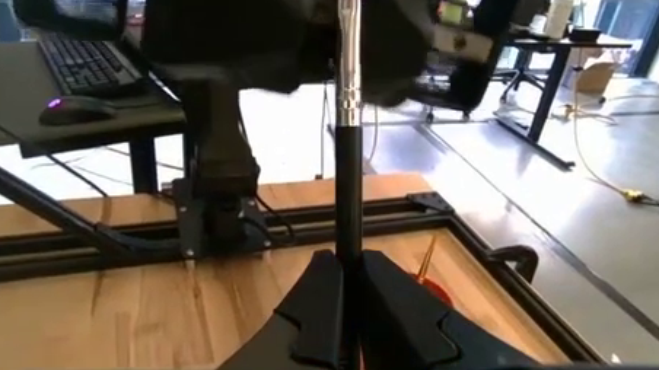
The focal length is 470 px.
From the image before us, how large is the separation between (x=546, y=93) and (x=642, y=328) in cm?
182.3

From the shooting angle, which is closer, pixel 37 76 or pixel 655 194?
pixel 37 76

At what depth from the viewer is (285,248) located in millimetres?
700

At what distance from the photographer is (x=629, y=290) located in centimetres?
213.3

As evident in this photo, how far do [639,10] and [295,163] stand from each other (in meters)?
4.33

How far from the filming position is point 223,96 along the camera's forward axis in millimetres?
578

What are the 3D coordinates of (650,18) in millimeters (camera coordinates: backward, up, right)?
(-5014, 1734, 3328)

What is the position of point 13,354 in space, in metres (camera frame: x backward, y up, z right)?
(-0.485, -0.181, -0.338)

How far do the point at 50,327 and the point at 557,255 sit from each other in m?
2.29

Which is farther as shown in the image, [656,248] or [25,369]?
[656,248]

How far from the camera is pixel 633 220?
8.829ft

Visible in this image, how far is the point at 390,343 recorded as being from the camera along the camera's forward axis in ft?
0.24

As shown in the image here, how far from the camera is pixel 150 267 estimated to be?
24.80 inches

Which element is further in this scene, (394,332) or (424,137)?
(424,137)

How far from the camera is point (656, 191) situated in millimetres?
3017

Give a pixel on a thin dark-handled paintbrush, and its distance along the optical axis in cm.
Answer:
[346, 99], 10.7 cm

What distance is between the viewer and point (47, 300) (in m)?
0.56

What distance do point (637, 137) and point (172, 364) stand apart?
425.4 cm
